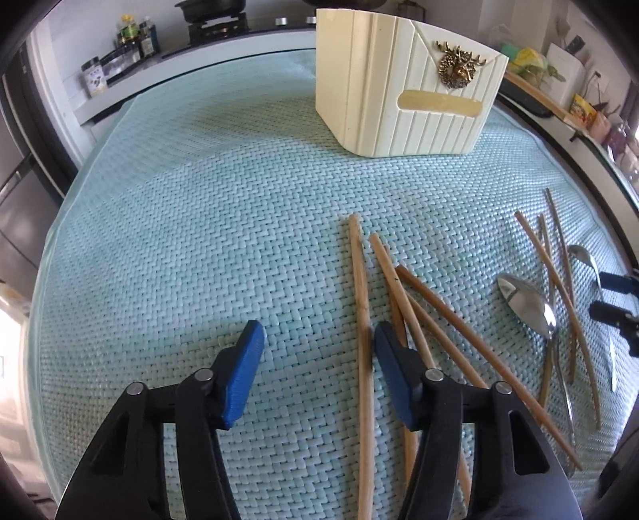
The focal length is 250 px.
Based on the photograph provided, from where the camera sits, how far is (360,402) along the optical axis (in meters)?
0.107

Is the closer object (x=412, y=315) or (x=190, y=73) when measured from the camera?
(x=412, y=315)

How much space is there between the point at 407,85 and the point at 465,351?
182 millimetres

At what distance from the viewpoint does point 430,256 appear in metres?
0.149

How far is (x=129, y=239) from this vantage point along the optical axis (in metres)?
0.155

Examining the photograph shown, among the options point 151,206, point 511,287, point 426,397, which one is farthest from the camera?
point 151,206

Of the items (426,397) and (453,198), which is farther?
(453,198)

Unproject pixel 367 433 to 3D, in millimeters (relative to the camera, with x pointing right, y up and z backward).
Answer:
(24, -81, -98)

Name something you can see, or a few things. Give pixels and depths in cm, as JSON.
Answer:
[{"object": "steel spoon", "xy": [526, 303], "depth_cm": 12.6}, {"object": "cream ribbed utensil holder", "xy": [403, 80], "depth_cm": 13.2}, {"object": "blue woven mat", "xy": [199, 223], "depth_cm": 16.1}]

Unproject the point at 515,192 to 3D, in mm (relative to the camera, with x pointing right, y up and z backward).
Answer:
(209, 77, -190)

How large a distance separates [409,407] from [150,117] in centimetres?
46.0

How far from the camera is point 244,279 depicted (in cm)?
14.0

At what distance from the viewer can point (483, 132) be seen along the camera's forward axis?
249 mm

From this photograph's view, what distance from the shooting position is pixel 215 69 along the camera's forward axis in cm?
36.8

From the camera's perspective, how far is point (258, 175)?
7.27 inches

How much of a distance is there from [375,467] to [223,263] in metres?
0.144

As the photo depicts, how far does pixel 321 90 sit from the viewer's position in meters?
0.204

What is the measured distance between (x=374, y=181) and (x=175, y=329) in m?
0.174
